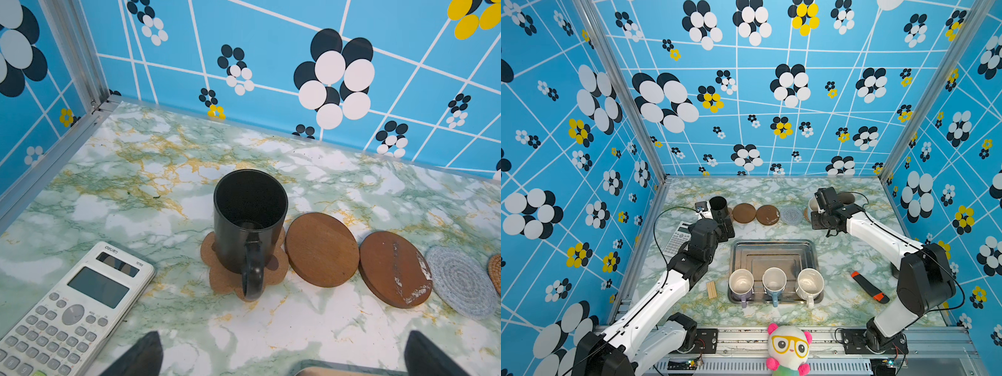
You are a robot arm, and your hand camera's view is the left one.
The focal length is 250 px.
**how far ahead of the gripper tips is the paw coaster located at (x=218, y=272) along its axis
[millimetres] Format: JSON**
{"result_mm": 183}

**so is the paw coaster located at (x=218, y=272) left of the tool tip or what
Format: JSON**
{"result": true}

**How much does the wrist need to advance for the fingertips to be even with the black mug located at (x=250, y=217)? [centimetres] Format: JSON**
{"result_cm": 23.4}

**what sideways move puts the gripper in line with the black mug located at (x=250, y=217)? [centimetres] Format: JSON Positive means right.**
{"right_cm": -4.0}

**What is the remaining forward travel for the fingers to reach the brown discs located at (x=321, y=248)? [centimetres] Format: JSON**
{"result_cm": 22.9}

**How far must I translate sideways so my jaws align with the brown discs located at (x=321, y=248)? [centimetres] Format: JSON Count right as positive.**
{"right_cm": 6.0}

